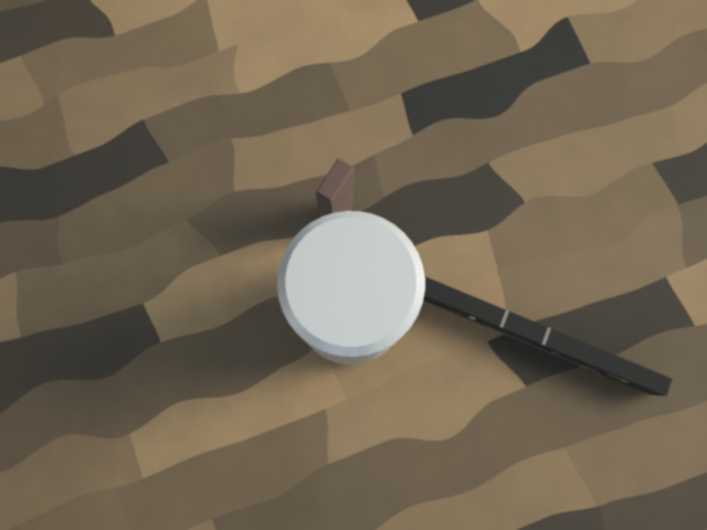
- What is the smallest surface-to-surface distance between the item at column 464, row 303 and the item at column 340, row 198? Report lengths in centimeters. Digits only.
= 6
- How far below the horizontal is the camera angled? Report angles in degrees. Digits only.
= 79
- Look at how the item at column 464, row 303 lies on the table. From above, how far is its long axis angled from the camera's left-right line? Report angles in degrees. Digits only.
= 23
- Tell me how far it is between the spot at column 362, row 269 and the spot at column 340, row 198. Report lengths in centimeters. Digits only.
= 8
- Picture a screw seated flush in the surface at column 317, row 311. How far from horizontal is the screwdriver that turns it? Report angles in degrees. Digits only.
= 90
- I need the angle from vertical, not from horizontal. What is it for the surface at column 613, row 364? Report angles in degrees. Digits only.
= 90
